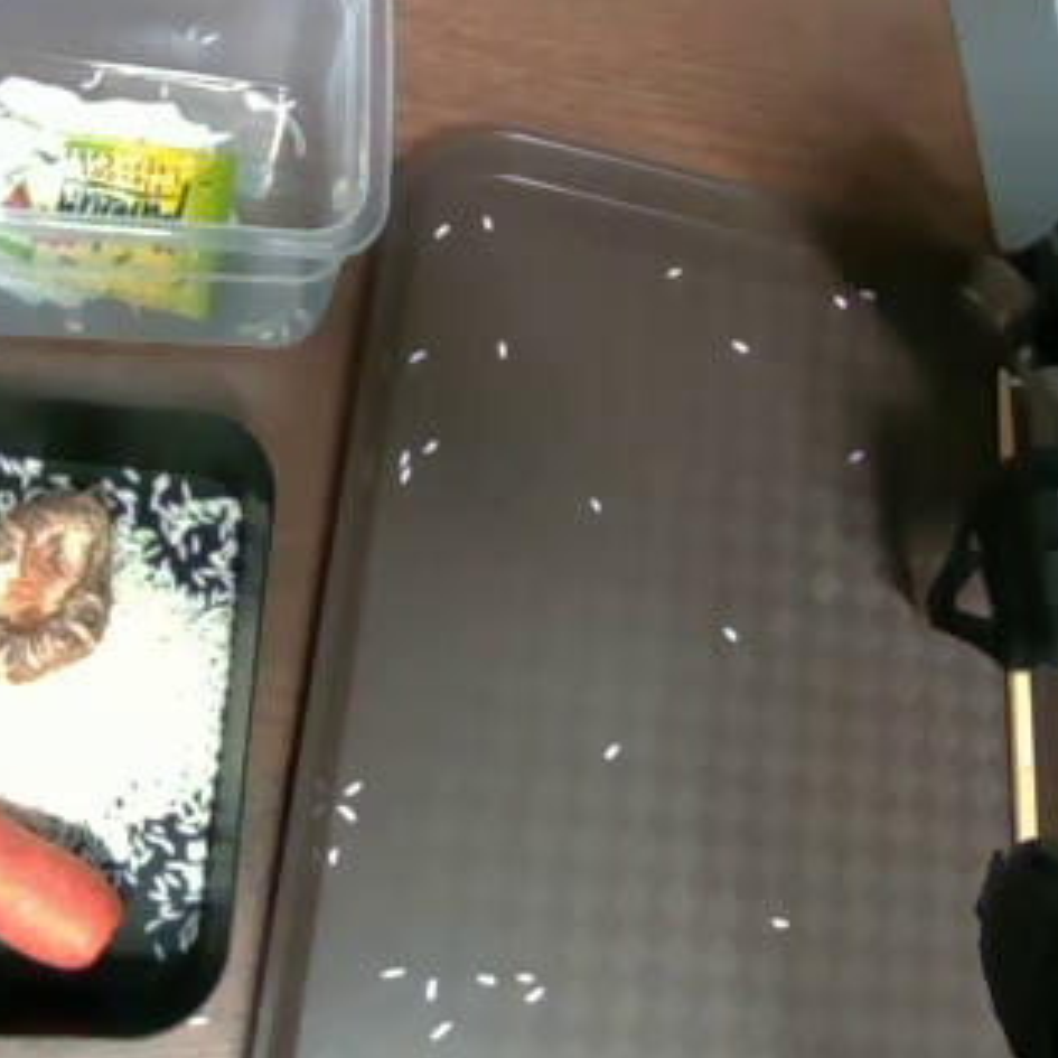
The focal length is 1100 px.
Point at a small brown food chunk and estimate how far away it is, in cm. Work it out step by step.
Location: (38, 623)
Opposite edges: (40, 498), (40, 676)
Apparent span = 676 - 498 = 178 px
True span ≈ 5.7 cm
Distance from the camera = focal length · true span / apparent span = 1100 · 5.7 / 178 = 35.2 cm
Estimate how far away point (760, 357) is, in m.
0.45
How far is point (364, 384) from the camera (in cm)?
40.3
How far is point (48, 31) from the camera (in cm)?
40.4
